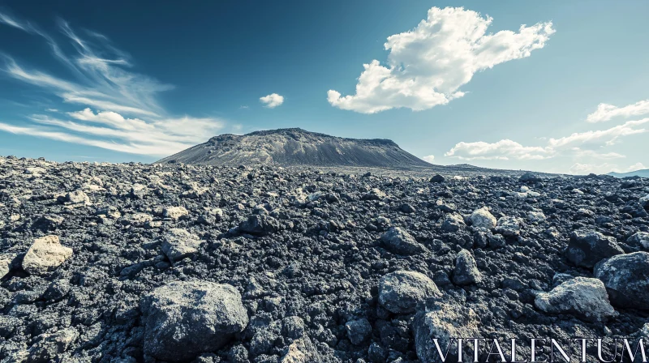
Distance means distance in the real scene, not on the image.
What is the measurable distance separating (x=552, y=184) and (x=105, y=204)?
43.8 feet

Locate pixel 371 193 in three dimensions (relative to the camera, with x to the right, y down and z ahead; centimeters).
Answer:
(139, 35, 746)

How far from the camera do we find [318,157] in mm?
76812

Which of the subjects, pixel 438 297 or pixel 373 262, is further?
pixel 373 262

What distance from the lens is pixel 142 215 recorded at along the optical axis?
5883 millimetres

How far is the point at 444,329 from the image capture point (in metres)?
2.63

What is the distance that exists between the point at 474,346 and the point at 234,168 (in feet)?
41.6

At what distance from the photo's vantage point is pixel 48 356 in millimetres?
2604

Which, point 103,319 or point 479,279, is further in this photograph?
point 479,279

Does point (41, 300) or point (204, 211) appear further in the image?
point (204, 211)

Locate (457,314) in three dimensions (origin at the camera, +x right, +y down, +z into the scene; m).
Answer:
(1.49, 1.50, 2.85)

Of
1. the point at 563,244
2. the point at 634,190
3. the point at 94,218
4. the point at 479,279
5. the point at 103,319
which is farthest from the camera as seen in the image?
the point at 634,190

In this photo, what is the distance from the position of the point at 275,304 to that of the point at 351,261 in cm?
153

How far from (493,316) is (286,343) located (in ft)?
8.19

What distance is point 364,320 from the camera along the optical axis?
3109mm

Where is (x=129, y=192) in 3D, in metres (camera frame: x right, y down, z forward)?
(-5.61, 0.31, 7.30)

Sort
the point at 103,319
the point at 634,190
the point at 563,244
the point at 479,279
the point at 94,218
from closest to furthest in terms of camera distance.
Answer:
the point at 103,319
the point at 479,279
the point at 563,244
the point at 94,218
the point at 634,190

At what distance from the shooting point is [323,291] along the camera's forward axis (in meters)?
3.61

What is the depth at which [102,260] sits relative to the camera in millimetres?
4102

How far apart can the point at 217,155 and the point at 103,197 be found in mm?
63301

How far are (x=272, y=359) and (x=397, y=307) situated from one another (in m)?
1.58

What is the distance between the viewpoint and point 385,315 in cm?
319

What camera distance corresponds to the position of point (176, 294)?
10.4ft
